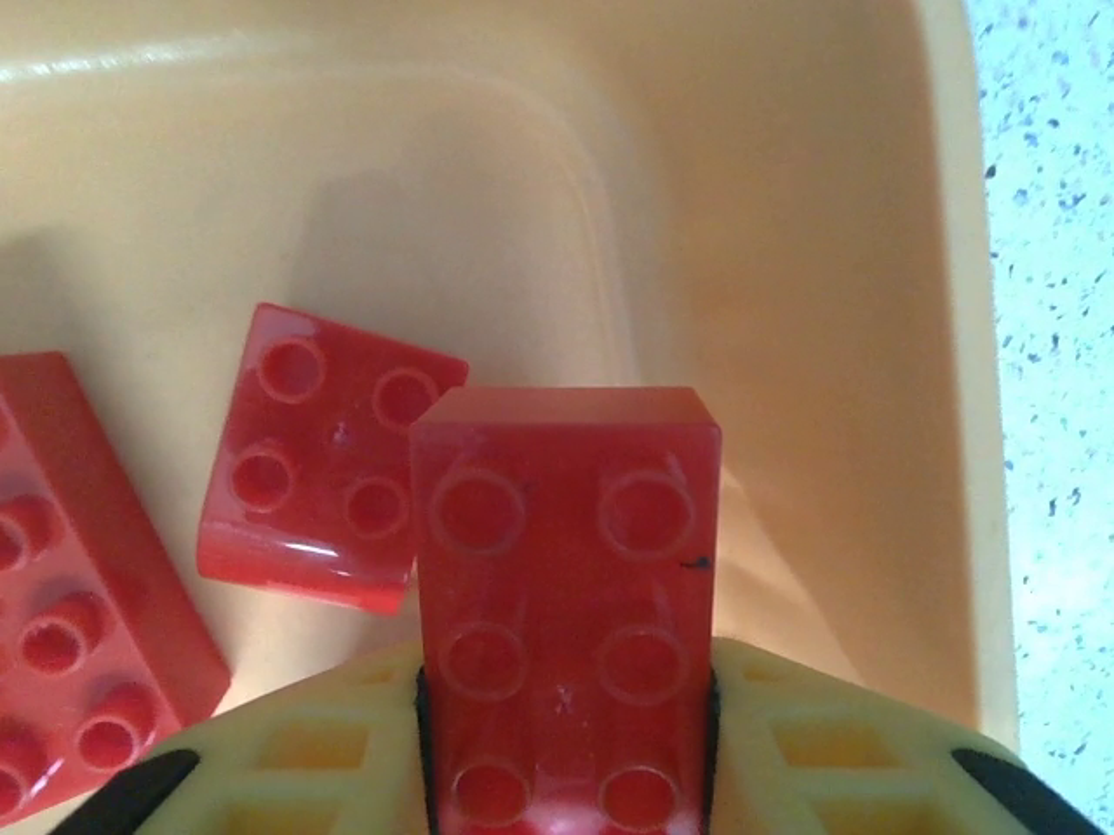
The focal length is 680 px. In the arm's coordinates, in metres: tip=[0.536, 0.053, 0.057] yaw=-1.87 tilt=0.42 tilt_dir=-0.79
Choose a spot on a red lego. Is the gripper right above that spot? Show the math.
Red lego: pixel (566, 500)
Where the gripper would land: (569, 677)
Gap right in the picture ≈ -0.005 m
Gap up in the picture ≈ 0.029 m
Picture right, in the arm's axes = (cos(yaw), sin(yaw)) = (cos(-1.87), sin(-1.87)) = (-0.295, -0.956)
Picture up, in the arm's axes = (-sin(yaw), cos(yaw)) = (0.956, -0.295)
Move = gap right · picture right + gap up · picture up = -0.005 · (-0.295, -0.956) + 0.029 · (0.956, -0.295) = (0.029, -0.004) m
New position = tip + move = (0.536, 0.053) + (0.029, -0.004) = (0.565, 0.049) m
Distance to move = √(0.029² + (-0.004)²) = 0.029 m
Lined up (within 0.02 m)? 0.029 ≥ 0.02, so no
